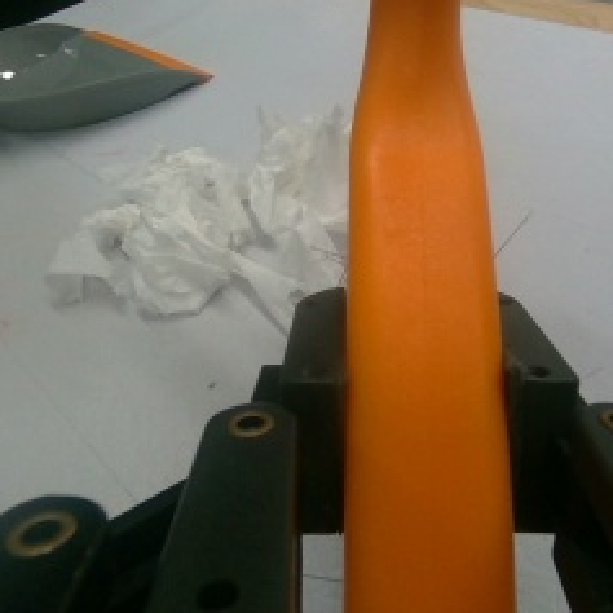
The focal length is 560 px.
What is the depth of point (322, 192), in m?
0.282
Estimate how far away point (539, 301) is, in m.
0.221
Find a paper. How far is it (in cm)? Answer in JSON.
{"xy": [215, 226], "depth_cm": 26.8}
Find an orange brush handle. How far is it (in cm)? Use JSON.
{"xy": [428, 456], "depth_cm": 7.3}
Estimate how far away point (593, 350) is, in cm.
20.2
